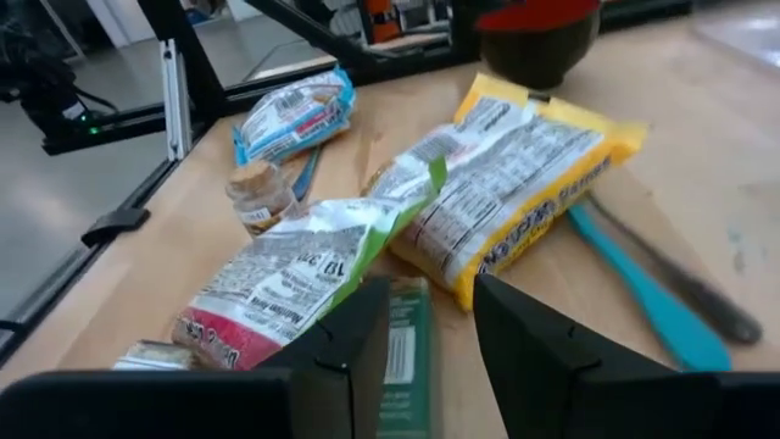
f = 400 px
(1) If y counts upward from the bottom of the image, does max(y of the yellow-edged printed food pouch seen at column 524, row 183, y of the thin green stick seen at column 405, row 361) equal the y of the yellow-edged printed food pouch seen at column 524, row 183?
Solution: yes
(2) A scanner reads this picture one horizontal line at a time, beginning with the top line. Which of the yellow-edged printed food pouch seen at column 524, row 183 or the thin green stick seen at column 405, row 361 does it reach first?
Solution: the yellow-edged printed food pouch
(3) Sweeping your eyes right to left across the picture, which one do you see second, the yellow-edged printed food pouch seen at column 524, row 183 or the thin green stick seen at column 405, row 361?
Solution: the thin green stick
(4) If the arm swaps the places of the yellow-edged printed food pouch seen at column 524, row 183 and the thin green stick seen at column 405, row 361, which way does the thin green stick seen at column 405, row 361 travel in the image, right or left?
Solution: right
